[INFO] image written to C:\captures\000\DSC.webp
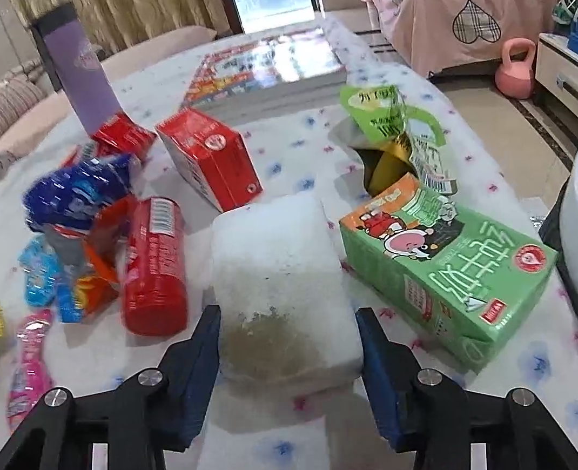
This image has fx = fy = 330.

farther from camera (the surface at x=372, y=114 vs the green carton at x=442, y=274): The surface at x=372, y=114.
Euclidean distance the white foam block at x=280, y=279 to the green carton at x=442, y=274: 5.8 cm.
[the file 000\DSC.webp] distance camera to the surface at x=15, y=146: 124.0 cm.
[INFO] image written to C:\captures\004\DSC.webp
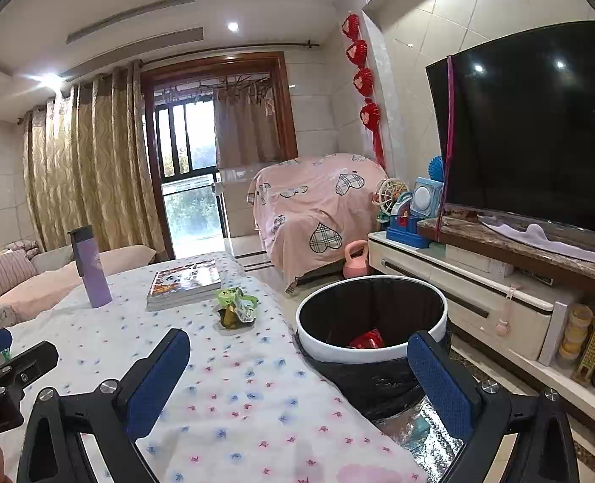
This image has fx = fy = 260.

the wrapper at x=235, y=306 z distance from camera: 36.7 cm.
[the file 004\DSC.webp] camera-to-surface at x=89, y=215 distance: 189.1 cm.
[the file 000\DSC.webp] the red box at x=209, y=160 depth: 18.1 cm.
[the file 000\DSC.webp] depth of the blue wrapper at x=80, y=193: 20.0 cm.
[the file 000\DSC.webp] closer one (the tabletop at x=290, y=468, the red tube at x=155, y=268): The tabletop.
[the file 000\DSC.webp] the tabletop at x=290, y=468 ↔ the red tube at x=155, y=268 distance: 11.3 cm.
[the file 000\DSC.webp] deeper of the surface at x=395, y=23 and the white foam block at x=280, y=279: The surface at x=395, y=23.
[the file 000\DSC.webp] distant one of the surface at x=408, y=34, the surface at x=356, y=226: The surface at x=408, y=34.
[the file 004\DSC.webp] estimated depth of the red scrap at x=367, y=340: 38.4 cm.
